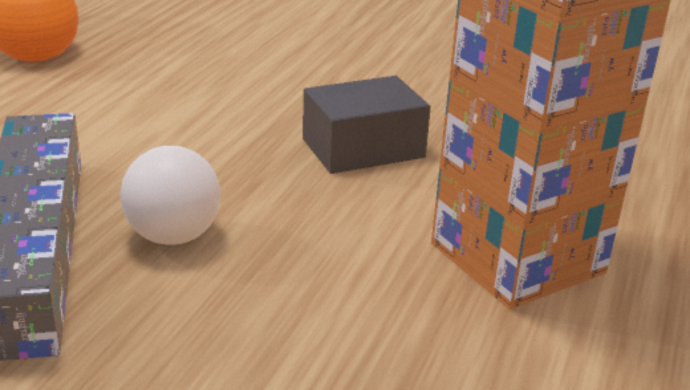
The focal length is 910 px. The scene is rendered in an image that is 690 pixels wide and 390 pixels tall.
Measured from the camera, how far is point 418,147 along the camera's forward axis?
0.621 meters

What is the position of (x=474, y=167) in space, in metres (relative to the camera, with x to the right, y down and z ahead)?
(0.068, -0.014, 0.483)

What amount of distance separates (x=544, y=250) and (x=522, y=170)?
52 millimetres

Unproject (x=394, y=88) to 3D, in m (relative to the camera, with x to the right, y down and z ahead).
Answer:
(0.034, -0.073, 0.627)

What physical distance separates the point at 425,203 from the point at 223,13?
14.49 inches

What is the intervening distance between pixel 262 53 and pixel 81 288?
1.127 ft

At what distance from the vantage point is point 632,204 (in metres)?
0.586

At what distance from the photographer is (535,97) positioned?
1.409 ft

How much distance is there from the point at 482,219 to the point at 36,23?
1.338ft

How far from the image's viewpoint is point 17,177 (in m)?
0.507

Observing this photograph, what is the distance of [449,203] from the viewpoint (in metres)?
0.511

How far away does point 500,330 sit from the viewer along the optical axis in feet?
1.552

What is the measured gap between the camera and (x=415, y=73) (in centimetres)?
75.1

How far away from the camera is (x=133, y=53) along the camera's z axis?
76.5 cm
